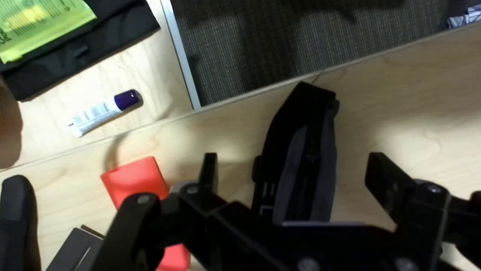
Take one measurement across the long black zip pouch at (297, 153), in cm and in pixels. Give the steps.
True size ≈ 5.8 cm
Endpoints: (262, 152), (336, 156)
Size in the image = √((336 - 262)² + (156 - 152)²) = 74 px
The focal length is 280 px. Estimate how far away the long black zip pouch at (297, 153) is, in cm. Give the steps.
Depth = focal length · true size / size in the image = 280 · 5.8 / 74 = 21.9 cm
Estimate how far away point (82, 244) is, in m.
0.241
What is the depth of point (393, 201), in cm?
13.3
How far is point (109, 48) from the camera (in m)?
0.284
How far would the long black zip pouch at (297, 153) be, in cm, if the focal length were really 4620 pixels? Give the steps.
Depth = focal length · true size / size in the image = 4620 · 5.8 / 74 = 362.1 cm
